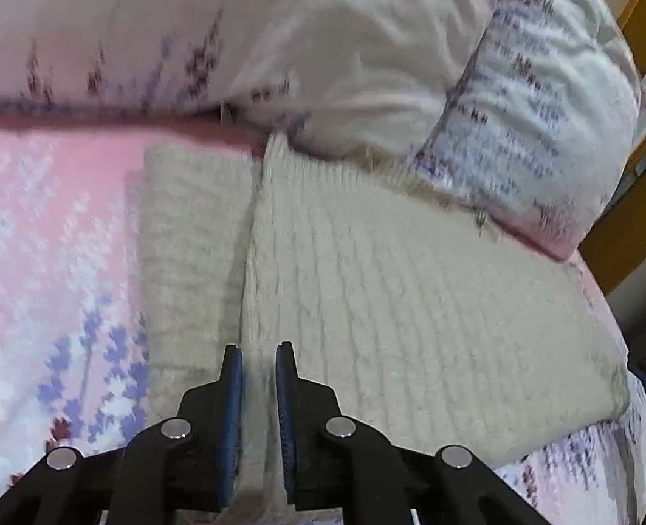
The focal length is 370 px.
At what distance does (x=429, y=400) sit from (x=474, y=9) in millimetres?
291

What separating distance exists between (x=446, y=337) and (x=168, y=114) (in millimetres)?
226

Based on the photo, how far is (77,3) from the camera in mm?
127

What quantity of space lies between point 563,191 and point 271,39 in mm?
396

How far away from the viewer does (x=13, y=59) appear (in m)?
0.13

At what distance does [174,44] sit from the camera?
0.573 ft

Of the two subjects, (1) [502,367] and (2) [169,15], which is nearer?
(2) [169,15]

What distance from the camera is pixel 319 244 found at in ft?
0.65

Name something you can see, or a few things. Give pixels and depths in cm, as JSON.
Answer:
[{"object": "beige knit sweater", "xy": [415, 304], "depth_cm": 20.4}]

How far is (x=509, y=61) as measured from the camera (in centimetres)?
31.8

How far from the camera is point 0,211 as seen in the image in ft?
0.43

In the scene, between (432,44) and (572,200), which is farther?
(572,200)

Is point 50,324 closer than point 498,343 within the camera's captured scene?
Yes

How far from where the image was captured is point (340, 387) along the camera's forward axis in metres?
0.15

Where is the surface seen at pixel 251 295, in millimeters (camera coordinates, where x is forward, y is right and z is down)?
(155, -30, 14)

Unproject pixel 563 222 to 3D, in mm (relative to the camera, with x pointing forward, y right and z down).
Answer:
(437, 334, -54)

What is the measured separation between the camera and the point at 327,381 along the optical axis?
146 mm

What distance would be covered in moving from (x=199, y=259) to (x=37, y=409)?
94 mm
